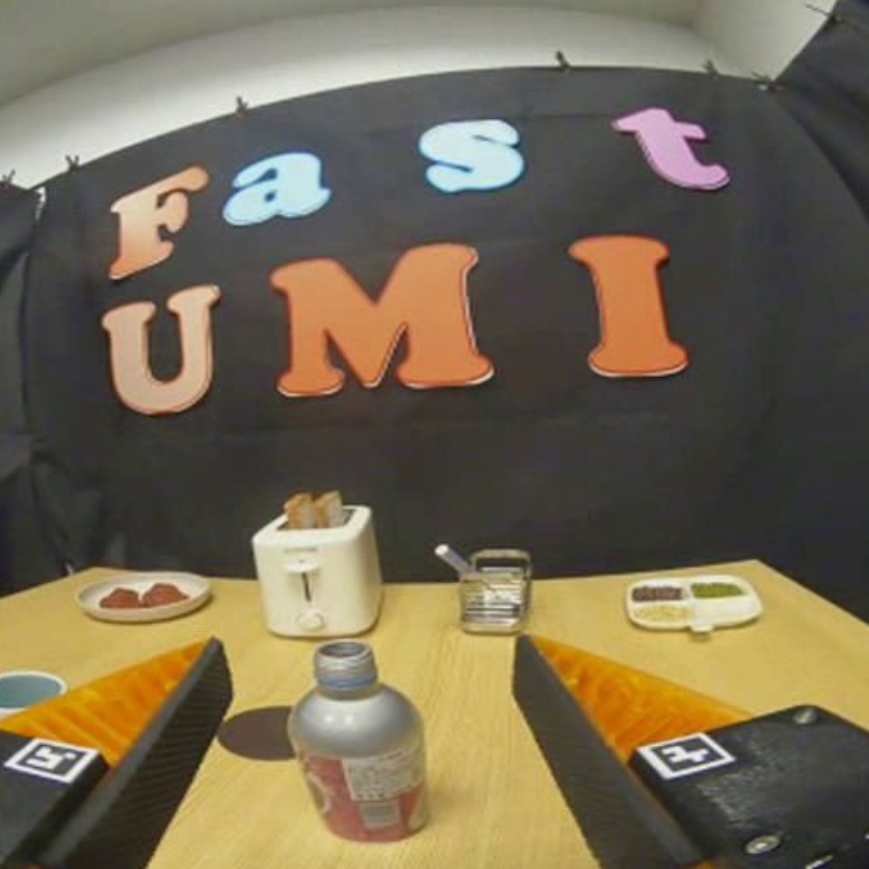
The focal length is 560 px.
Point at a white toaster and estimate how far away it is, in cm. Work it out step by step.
Position in the image: (317, 571)
Edges: (259, 580), (379, 565)
Apparent size = sqrt((379 - 259)^2 + (580 - 565)^2) = 121 px
Actual size: about 14.9 cm
Distance from the camera = focal length * actual size / apparent size = 560 * 14.9 / 121 = 69.0 cm
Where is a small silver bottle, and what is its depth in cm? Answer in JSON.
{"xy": [358, 748], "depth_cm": 25.1}
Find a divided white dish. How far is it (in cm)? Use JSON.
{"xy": [694, 602], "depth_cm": 56.5}
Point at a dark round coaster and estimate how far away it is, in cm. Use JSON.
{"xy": [254, 735], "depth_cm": 41.7}
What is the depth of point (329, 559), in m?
0.65
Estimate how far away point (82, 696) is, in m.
0.10
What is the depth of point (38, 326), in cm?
112.6
